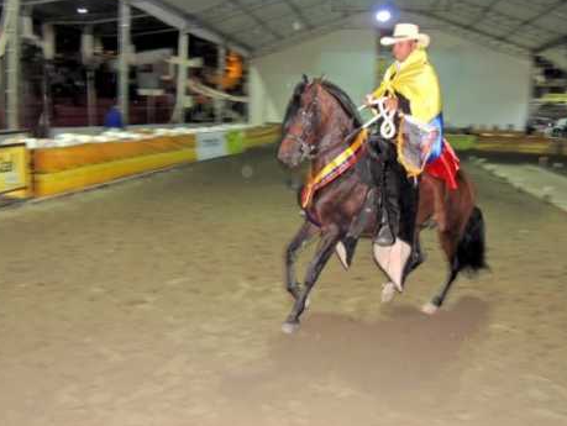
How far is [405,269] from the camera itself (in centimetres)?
505

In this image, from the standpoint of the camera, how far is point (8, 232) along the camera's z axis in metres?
7.90

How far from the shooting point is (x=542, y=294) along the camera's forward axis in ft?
19.6

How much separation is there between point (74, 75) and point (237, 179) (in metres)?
9.80

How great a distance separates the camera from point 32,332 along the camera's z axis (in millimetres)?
4529

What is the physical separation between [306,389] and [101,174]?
10002 mm

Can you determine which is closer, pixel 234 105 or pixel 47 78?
pixel 47 78

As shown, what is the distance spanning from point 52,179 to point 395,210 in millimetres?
8139

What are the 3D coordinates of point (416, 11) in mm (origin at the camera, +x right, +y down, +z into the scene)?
(7725, -11674, 30773)

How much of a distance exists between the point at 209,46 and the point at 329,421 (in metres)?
28.8

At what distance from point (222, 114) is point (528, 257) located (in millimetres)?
24182

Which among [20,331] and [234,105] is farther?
[234,105]

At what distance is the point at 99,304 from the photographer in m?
5.26

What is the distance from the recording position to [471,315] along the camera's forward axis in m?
5.31

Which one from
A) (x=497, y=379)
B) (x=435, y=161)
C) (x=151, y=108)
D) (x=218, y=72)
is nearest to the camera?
(x=497, y=379)

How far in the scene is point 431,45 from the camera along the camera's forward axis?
108ft

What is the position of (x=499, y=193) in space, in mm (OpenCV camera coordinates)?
(5326, -495, 13318)

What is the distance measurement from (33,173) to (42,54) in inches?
402

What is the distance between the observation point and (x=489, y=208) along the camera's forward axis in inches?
445

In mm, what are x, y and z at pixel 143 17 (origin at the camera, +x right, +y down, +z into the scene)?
(-6198, -8667, 23269)

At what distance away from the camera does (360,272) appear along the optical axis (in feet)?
22.0

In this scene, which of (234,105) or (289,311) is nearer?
(289,311)

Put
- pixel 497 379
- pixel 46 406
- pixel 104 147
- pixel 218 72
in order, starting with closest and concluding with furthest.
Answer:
pixel 46 406 < pixel 497 379 < pixel 104 147 < pixel 218 72
